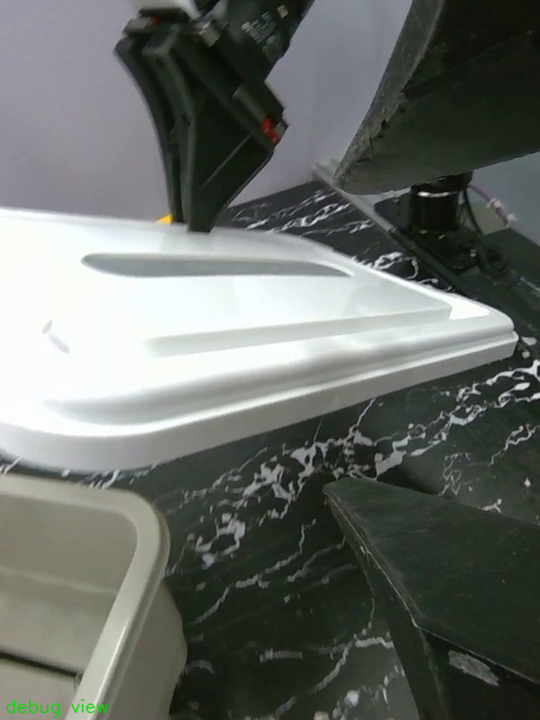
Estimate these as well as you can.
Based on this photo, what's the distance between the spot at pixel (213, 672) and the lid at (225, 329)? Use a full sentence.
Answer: From the spot at pixel (213, 672) to the lid at (225, 329) it is 259 mm.
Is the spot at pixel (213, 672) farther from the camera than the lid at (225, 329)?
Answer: yes
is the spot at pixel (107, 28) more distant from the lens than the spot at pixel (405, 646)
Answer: yes
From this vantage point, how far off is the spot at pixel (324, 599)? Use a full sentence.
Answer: From the look of it, the spot at pixel (324, 599) is 338 mm from the camera.
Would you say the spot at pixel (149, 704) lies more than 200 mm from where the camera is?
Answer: yes
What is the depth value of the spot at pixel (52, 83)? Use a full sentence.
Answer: Looking through the camera, the spot at pixel (52, 83) is about 625 mm away.
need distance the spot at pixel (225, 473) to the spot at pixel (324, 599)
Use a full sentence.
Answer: The spot at pixel (225, 473) and the spot at pixel (324, 599) sit about 131 mm from each other.
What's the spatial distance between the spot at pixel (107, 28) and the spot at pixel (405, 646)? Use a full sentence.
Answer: The spot at pixel (405, 646) lies at a distance from the spot at pixel (107, 28) of about 750 mm.
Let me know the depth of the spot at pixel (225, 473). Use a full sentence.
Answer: The spot at pixel (225, 473) has a depth from the camera of 422 mm.
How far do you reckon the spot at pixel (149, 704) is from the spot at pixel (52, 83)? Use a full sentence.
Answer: The spot at pixel (149, 704) and the spot at pixel (52, 83) are 696 mm apart.
